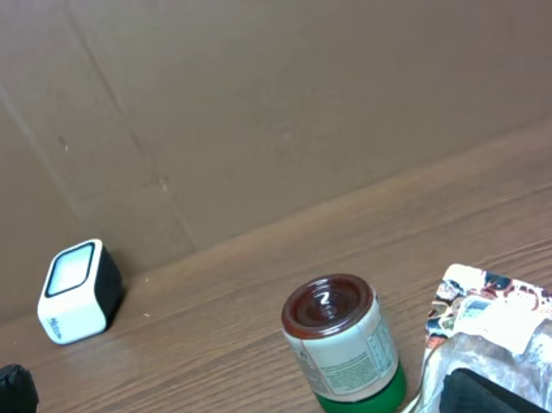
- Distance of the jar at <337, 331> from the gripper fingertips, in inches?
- about 6.5 in
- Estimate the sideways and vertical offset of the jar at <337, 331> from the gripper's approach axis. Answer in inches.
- right: 2.2 in; down: 3.4 in
